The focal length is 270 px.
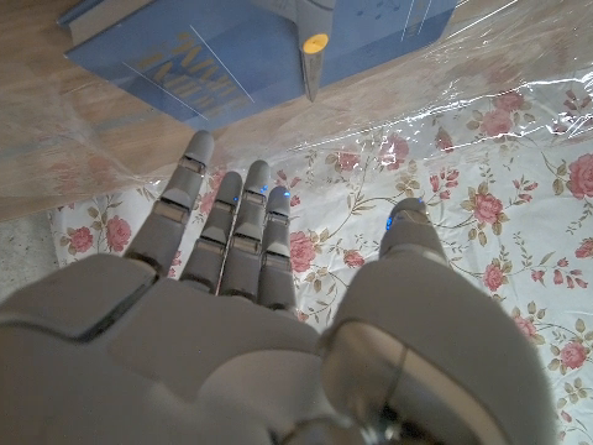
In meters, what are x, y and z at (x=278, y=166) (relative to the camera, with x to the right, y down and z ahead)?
(-0.041, -0.108, 0.579)

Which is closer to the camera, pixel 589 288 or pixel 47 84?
pixel 47 84

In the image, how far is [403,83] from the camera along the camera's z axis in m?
0.382

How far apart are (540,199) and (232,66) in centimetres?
67.1

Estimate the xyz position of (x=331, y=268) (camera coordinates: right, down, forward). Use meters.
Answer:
(0.071, 0.092, 0.591)

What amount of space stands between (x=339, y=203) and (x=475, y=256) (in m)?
0.290

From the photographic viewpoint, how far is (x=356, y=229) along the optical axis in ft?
1.953

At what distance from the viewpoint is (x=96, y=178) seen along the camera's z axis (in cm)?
39.6

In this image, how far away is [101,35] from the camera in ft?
0.479

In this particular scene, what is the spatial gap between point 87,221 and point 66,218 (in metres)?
0.048

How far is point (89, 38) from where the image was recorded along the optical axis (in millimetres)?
147

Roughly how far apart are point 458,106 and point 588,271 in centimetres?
40.0

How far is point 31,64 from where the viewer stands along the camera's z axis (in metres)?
0.168

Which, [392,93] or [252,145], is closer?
[392,93]

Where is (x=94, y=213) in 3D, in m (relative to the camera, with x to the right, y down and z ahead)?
(-0.425, -0.018, 0.530)

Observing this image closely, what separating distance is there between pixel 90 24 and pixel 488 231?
0.688m

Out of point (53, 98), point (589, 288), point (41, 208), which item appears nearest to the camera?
point (53, 98)

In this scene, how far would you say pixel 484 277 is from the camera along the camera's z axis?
602 mm

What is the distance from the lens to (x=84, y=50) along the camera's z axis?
150 mm

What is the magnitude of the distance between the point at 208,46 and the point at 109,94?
0.338ft

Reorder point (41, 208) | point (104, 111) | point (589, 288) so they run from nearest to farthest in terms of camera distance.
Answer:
point (104, 111) → point (41, 208) → point (589, 288)

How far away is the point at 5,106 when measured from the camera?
19.3 cm

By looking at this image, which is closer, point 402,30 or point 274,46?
point 274,46
